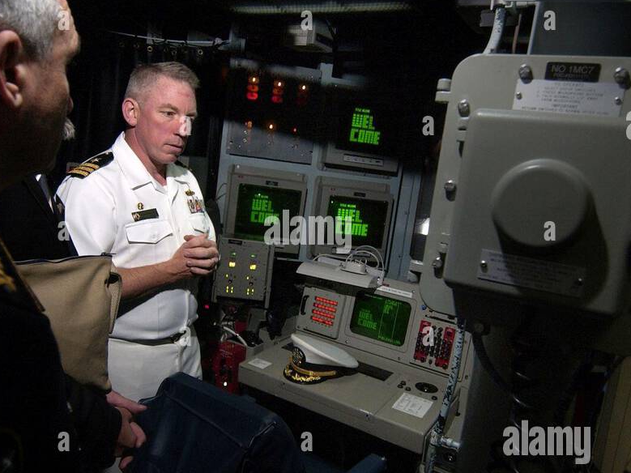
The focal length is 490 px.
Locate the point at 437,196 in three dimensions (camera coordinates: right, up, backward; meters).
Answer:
(0.24, 0.08, -0.96)

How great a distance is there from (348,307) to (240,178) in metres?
1.28

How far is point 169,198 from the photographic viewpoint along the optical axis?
2.57 metres

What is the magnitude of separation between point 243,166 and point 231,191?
22cm

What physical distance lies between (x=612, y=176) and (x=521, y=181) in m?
0.13

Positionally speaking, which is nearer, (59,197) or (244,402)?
(244,402)

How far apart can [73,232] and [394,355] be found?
1852 millimetres

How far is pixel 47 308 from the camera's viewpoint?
1345 millimetres

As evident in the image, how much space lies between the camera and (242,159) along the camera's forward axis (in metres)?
3.73

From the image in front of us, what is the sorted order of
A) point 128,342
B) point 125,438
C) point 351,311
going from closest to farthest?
point 125,438
point 128,342
point 351,311

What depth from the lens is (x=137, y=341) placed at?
234 cm

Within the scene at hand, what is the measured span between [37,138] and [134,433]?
105cm

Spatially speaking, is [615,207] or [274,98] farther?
[274,98]

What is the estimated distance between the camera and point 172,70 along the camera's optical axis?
2.54 meters

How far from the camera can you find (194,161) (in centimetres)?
375

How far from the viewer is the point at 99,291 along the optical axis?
1463 millimetres

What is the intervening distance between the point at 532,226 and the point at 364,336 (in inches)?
90.2

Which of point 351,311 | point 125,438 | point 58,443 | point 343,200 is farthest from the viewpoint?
point 343,200

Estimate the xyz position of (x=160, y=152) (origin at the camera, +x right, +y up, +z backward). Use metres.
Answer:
(-0.79, 0.42, -2.49)

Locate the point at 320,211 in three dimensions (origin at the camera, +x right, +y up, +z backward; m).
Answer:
(0.03, 0.18, -3.65)

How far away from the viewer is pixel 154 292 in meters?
2.37

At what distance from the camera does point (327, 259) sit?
323cm

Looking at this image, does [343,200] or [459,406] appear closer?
[459,406]
